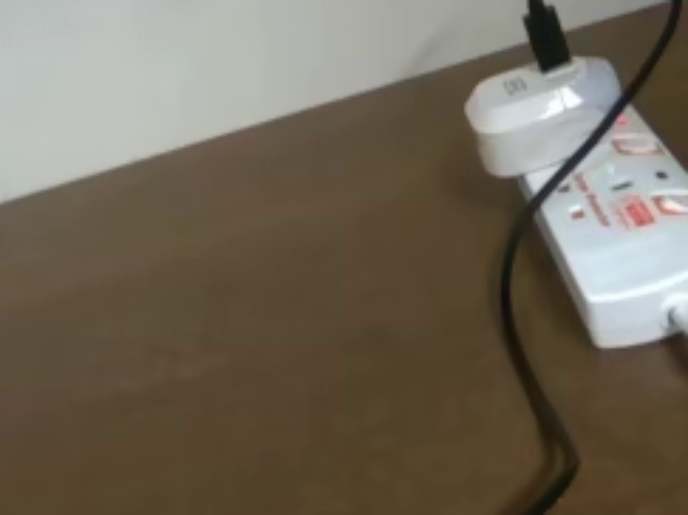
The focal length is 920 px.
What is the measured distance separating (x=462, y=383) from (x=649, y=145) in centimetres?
14.7

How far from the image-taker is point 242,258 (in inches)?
19.13

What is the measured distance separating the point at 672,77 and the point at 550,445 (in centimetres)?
27.2

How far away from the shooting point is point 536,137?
409 millimetres

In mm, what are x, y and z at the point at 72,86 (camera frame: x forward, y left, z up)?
(605, 181, 114)

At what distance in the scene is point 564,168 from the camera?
0.41 metres

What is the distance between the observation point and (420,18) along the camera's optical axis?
1.952ft

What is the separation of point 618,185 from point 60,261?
32.8 centimetres

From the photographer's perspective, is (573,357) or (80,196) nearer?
(573,357)

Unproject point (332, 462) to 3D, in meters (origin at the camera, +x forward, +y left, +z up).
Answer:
(0.346, 0.004, -0.076)

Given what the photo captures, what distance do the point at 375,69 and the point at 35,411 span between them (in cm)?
31.5

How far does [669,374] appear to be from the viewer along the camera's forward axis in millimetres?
331

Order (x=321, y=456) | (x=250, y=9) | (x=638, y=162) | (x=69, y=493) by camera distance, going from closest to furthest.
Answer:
(x=321, y=456)
(x=69, y=493)
(x=638, y=162)
(x=250, y=9)

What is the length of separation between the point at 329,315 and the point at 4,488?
0.515 ft

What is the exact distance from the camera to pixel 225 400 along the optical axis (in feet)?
1.29

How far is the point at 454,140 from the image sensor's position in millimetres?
523

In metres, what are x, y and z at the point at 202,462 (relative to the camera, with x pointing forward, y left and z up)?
(0.367, 0.056, -0.081)

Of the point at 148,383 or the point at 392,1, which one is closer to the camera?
the point at 148,383

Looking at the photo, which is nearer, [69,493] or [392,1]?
[69,493]

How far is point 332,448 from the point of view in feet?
1.15

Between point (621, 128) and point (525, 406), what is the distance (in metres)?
0.16

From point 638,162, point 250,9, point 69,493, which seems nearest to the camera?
point 69,493

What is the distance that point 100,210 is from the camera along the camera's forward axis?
1.941 ft
